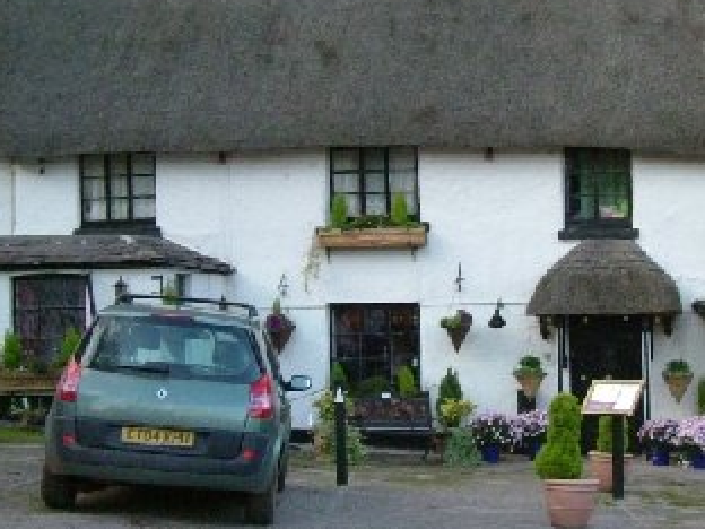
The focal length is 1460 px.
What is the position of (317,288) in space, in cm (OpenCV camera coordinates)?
(-55, 38, 2302)

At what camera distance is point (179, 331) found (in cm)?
1175

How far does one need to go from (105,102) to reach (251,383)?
41.6ft

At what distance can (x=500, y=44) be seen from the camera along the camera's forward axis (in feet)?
78.4

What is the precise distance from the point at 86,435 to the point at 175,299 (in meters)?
2.28

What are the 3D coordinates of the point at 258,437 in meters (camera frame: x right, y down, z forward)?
(-0.73, 1.34, 11.29)

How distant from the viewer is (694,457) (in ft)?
69.7

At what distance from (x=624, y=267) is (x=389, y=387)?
4002 millimetres

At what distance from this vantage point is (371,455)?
67.2 feet

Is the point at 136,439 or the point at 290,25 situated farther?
the point at 290,25

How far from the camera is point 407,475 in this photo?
58.5ft

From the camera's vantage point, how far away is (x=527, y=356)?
74.1 ft

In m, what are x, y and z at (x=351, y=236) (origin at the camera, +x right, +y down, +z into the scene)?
(-0.02, -0.43, 22.62)

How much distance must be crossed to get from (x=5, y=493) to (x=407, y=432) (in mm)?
9503

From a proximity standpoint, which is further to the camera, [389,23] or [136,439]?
[389,23]

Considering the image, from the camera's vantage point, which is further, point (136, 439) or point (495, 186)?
point (495, 186)

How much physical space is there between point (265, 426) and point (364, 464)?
7965 mm

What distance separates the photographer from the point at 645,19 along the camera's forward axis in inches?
962

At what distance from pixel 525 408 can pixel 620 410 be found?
768cm

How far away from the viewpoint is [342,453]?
15.8 metres

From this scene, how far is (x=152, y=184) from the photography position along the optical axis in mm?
23517
